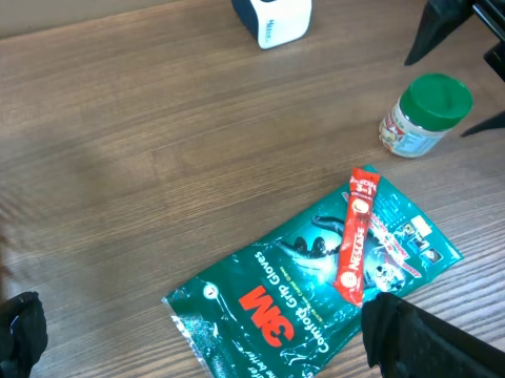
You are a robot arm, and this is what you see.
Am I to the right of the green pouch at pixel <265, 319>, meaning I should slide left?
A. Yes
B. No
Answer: B.
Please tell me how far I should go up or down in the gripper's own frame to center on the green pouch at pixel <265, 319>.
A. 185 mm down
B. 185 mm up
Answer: A.
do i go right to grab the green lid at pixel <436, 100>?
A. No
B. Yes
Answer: B.
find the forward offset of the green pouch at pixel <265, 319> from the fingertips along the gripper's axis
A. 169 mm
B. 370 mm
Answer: A.
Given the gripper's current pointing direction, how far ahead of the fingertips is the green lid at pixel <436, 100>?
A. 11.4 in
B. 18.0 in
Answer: A.
